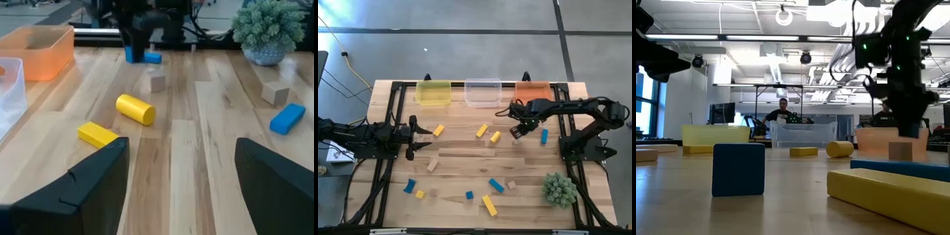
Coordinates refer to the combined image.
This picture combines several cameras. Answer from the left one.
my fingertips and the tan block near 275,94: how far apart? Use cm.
40
